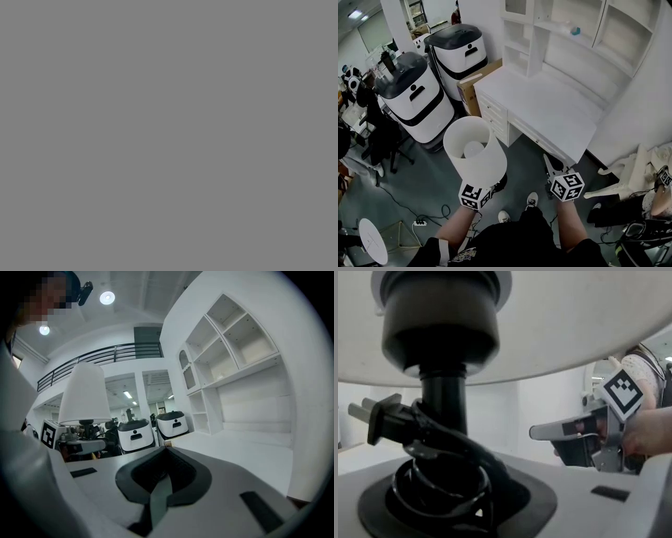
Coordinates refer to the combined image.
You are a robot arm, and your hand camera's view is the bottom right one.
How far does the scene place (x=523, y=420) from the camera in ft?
3.269

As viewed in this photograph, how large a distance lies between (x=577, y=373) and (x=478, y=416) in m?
0.976

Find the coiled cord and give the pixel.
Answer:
[437,474]

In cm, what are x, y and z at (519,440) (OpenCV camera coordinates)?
(9.5, 23.1, 95.7)

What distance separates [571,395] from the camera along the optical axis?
1.305 m

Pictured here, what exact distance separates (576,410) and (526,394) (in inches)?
21.18

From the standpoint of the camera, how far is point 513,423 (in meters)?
0.988

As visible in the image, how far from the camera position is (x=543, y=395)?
1.224 m

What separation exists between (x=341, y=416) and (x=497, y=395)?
56.13 inches

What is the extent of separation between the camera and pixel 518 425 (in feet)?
3.102

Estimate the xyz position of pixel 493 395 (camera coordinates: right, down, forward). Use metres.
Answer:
(-0.084, -0.072, 1.107)

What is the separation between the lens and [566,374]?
129.4 cm

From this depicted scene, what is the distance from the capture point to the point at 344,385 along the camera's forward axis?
0.717 meters

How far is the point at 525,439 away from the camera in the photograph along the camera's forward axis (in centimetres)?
101.5

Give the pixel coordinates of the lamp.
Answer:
[443,395]

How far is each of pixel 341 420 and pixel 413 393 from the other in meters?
0.885
